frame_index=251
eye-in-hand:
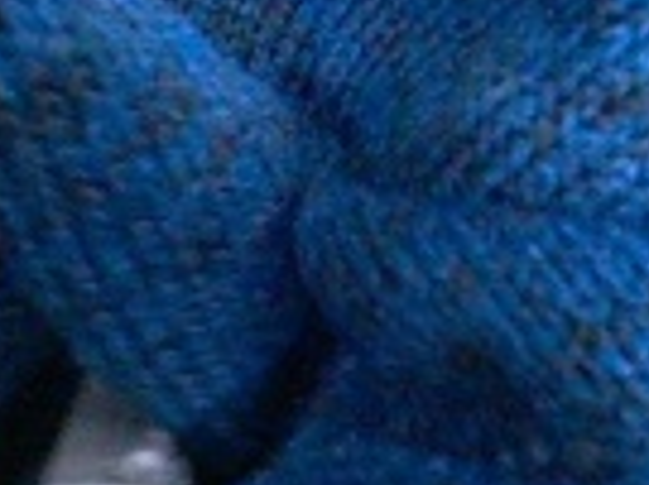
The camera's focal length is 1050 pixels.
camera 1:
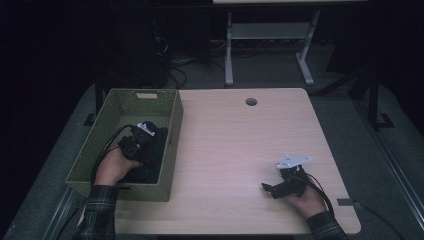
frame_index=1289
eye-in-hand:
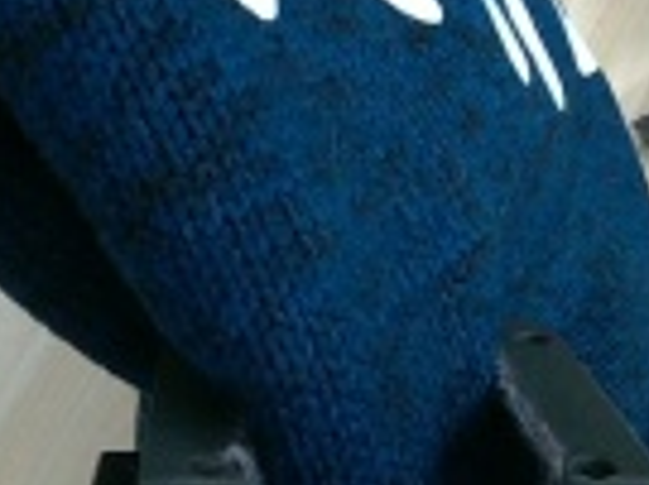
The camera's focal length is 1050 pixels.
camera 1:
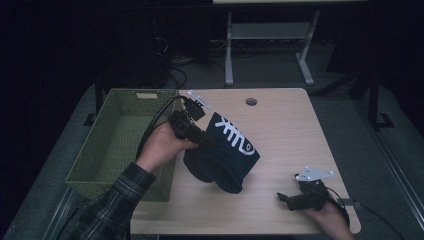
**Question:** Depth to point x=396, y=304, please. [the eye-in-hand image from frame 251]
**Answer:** Around 6.7 centimetres

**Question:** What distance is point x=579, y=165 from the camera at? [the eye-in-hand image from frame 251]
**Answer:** Around 6.4 centimetres

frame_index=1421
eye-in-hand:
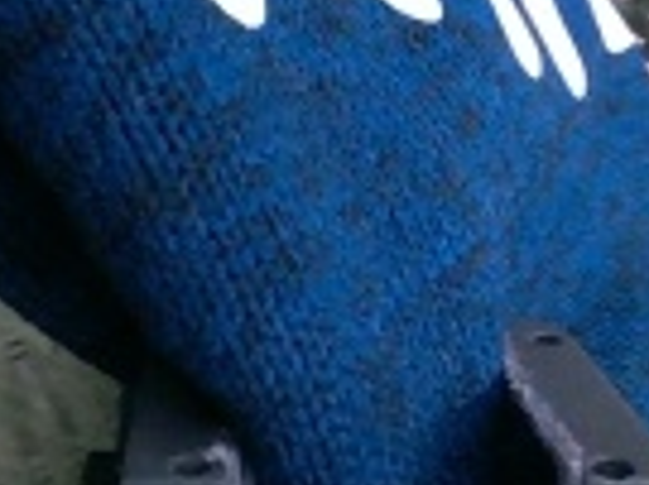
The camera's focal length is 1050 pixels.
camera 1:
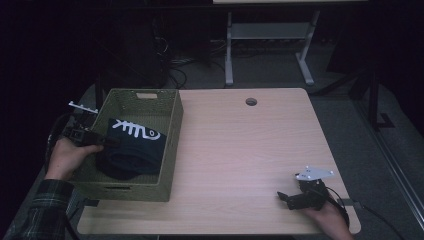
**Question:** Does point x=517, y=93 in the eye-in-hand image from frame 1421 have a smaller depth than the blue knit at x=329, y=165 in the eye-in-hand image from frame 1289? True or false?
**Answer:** False

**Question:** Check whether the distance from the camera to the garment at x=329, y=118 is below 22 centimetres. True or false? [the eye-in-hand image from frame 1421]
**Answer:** True

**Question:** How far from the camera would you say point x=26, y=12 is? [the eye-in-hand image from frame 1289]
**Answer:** Around 8.2 centimetres

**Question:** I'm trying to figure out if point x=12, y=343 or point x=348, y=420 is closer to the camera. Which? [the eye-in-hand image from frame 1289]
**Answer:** Point x=348, y=420

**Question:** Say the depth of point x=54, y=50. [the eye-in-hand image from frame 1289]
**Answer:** Around 8.2 centimetres

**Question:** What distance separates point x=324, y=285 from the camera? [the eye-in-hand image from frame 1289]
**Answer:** Around 8.6 centimetres

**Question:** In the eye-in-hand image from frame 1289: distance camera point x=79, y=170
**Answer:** Around 8.5 centimetres

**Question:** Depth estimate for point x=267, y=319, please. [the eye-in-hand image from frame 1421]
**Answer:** Around 8.4 centimetres

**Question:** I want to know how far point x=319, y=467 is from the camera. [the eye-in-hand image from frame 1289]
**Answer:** Around 8.5 centimetres

